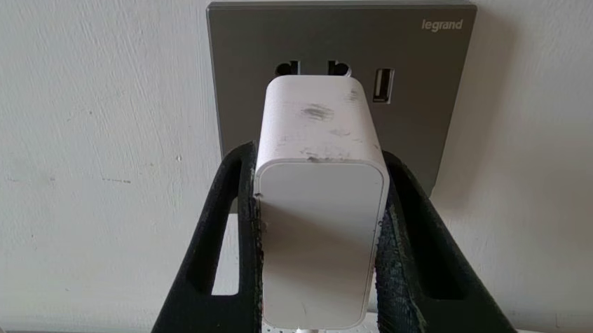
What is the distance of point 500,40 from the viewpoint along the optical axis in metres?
0.155

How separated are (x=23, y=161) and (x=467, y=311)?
183mm

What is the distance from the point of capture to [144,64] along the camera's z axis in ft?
0.526

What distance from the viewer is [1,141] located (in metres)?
0.180

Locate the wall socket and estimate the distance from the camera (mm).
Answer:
(427, 82), 156 mm

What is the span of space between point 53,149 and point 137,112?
0.043 m

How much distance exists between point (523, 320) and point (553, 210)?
7.6 centimetres

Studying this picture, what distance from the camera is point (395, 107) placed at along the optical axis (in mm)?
161

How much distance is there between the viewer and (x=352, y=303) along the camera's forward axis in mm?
124

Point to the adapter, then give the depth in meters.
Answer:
(319, 202), 0.103 meters

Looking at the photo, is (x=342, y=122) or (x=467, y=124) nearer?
(x=342, y=122)

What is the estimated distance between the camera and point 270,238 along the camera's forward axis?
0.358ft

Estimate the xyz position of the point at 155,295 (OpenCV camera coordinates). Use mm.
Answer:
(-74, 68, 234)

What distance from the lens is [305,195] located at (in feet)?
0.336

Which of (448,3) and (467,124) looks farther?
(467,124)

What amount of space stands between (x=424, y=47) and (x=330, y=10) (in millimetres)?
33

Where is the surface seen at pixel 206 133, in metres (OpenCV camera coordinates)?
(-0.035, -0.013, 0.176)

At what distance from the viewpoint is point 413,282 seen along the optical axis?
82 mm

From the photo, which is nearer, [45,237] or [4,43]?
[4,43]
